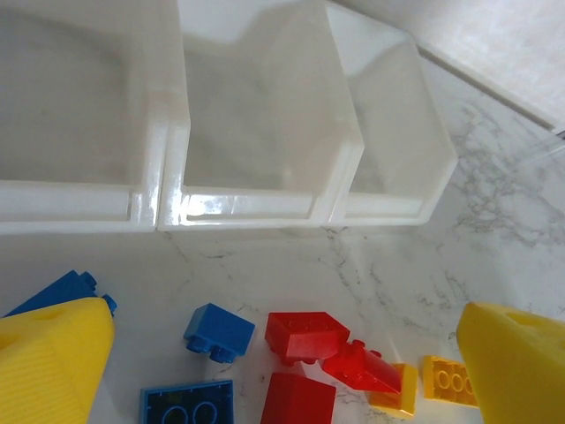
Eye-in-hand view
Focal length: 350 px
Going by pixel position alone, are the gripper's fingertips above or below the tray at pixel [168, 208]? below
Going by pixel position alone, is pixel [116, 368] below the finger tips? yes
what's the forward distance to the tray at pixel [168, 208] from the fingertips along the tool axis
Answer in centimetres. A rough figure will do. 11 centimetres
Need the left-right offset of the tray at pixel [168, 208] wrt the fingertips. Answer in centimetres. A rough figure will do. 7 centimetres left
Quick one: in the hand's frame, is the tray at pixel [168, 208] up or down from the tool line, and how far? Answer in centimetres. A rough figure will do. 3 centimetres down
